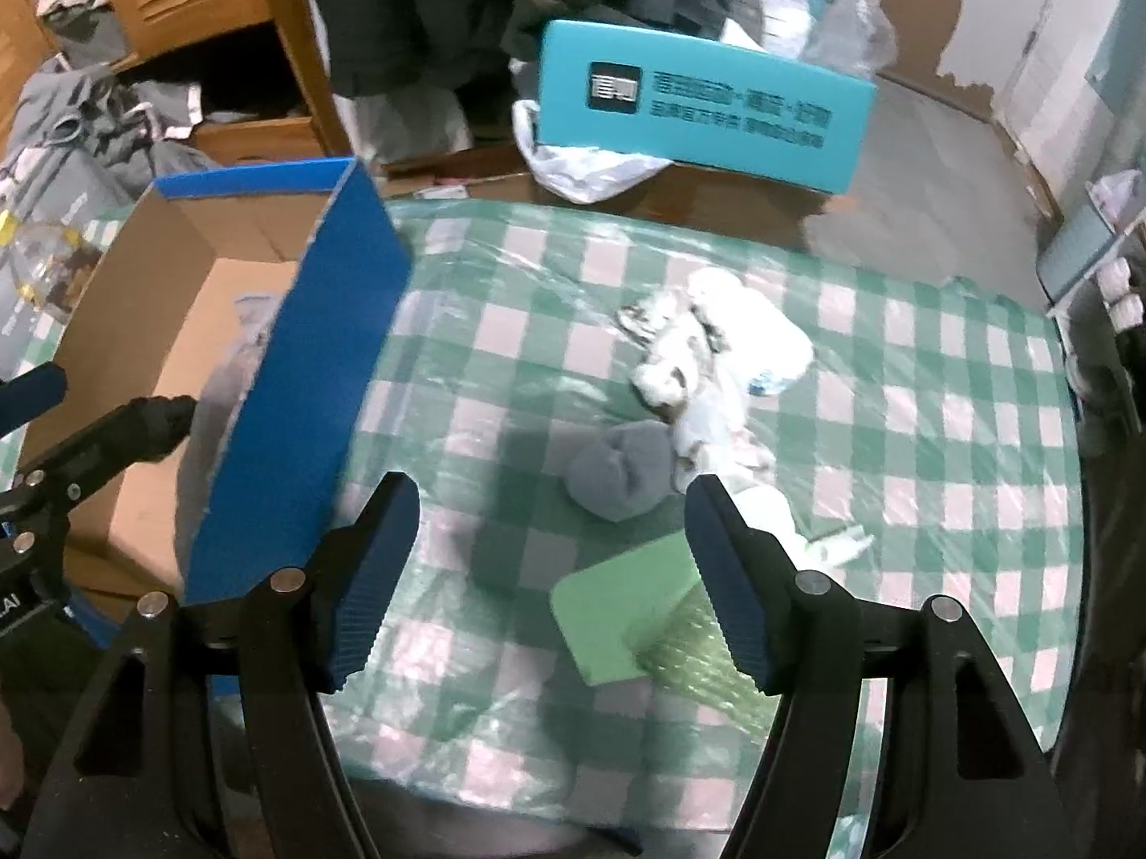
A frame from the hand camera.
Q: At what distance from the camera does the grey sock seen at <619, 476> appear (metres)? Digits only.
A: 0.252
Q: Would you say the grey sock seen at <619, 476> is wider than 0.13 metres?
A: No.
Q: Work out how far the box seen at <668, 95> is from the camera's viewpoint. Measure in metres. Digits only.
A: 0.424
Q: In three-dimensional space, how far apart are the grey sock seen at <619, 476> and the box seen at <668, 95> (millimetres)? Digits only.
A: 369
